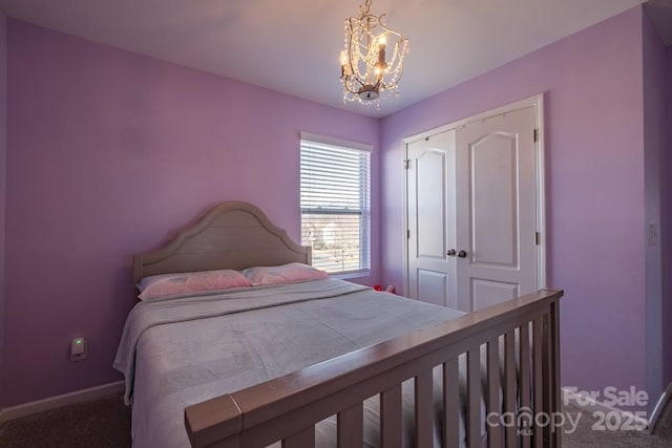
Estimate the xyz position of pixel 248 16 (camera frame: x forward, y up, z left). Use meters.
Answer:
(1.89, 1.32, 0.56)

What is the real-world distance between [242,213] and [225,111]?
92 cm

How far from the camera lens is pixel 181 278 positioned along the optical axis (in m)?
2.06

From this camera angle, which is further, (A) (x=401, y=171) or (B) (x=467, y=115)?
(A) (x=401, y=171)

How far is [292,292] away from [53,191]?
1753 mm

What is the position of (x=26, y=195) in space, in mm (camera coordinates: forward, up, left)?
(1939, 184, 2012)

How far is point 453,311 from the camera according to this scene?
1689 millimetres

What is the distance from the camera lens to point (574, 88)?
2.07 meters

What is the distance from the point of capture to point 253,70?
2547mm

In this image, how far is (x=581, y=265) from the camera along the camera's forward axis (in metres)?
2.03

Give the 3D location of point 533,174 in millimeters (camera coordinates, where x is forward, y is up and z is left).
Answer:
(2283, 378, -1516)

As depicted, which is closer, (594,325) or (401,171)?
(594,325)

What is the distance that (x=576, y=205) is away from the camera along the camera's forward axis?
205 centimetres

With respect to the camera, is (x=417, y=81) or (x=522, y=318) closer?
(x=522, y=318)

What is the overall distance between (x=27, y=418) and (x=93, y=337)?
1.74 feet

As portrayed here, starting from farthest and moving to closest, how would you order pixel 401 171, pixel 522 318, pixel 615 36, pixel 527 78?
pixel 401 171, pixel 527 78, pixel 615 36, pixel 522 318

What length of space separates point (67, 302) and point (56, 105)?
1.35 m

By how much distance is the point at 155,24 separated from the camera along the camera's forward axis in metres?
1.97

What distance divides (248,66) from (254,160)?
778mm

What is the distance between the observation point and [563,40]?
6.95ft

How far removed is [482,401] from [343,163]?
2740 mm

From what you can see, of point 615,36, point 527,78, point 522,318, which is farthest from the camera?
point 527,78

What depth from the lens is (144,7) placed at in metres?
1.81
